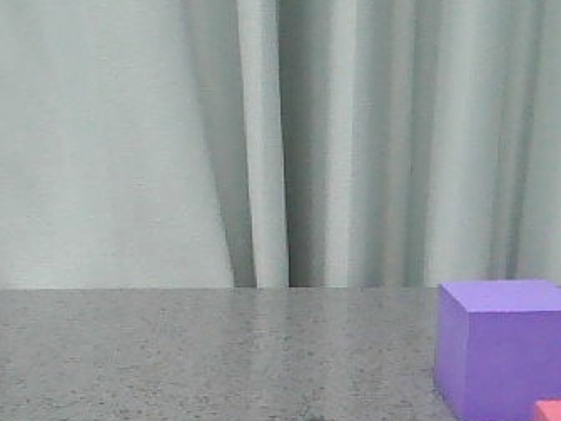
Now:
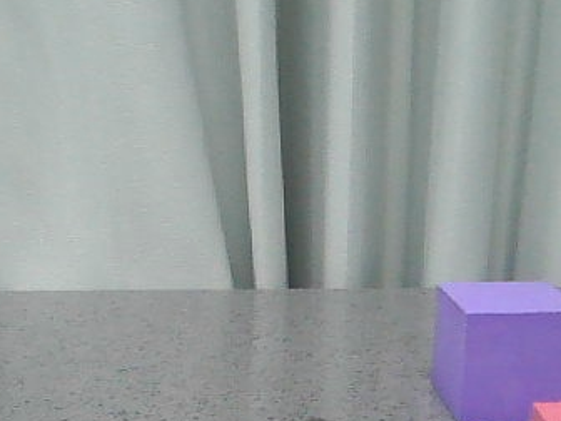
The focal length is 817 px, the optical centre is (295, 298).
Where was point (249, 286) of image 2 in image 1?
[250, 285]
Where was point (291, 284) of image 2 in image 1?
[292, 283]
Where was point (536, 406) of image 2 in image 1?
[539, 405]
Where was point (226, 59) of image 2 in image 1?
[227, 57]
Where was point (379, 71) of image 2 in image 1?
[381, 69]
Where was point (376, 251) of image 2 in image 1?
[377, 250]
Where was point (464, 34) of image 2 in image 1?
[466, 32]
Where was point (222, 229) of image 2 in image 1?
[224, 228]
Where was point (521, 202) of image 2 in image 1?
[523, 201]
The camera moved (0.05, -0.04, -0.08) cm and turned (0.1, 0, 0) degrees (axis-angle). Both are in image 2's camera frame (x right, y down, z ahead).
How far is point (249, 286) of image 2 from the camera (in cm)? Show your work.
Match in image 1: (250, 285)
Lens distortion: small
With the camera's turn undone = (250, 285) rotated by (-0.1, 0, 0) degrees = (250, 286)
Disparity in x = 250 − 249 = 1 px, too small to triangulate
Estimated depth ≈ 68.1 cm
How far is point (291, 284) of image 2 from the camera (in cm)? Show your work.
Match in image 1: (292, 283)
Lens distortion: small
With the camera's turn undone = (292, 283) rotated by (-0.1, 0, 0) degrees = (292, 284)
Disparity in x = 292 − 291 = 1 px, too small to triangulate
Estimated depth ≈ 68.6 cm
